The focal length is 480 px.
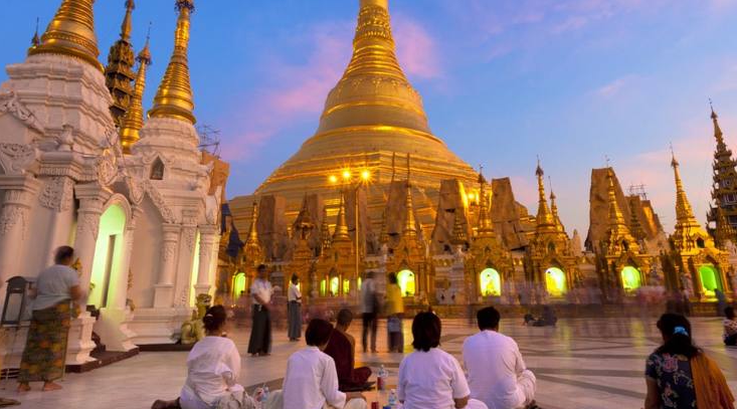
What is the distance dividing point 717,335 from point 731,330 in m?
3.30

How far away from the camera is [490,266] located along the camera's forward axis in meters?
25.7

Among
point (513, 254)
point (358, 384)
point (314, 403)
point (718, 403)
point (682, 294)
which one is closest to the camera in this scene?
point (718, 403)

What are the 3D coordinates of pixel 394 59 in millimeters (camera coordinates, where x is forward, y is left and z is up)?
(50219, -2786, 15270)

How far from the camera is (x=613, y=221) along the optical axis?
27.6 metres

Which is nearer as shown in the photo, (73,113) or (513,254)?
(73,113)

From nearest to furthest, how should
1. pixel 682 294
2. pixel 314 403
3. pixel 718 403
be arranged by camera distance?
pixel 718 403
pixel 314 403
pixel 682 294

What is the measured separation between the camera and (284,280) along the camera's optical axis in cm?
3230

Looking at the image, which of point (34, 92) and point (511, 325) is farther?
point (511, 325)

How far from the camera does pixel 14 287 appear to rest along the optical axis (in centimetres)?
714

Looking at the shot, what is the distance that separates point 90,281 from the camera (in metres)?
9.28

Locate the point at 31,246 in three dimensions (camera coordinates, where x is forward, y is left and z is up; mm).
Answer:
(7937, 5372, -666)

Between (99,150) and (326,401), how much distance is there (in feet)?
25.6

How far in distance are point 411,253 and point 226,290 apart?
1373 cm

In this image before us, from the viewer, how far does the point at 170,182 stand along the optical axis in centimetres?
1385

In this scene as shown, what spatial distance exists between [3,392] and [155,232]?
6817 mm

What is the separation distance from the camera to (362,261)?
29.8 meters

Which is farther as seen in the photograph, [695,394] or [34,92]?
[34,92]

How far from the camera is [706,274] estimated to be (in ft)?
83.5

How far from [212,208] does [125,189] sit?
445 cm

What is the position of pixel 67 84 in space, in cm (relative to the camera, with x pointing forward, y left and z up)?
(970, 595, 238)

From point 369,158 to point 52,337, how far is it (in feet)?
117

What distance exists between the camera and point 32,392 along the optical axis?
19.1 ft
